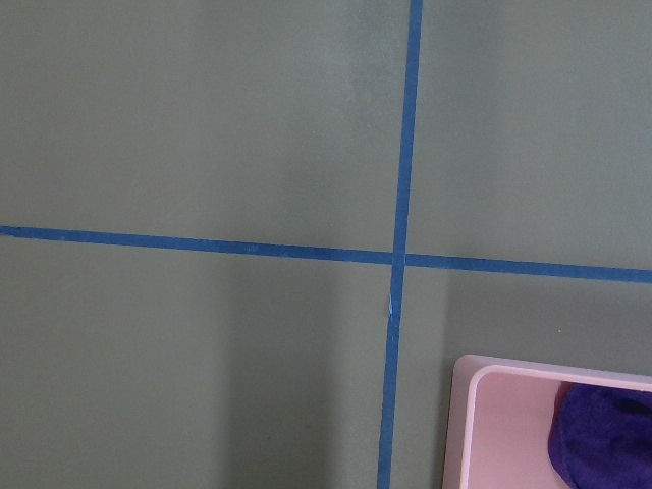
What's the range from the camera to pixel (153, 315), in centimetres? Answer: 39.6
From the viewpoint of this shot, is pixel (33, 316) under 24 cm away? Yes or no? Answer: no
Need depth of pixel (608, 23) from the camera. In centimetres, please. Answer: 37.9
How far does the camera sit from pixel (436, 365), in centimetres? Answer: 37.2
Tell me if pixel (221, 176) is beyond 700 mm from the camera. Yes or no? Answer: no
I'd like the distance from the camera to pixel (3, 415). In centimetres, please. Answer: 40.1
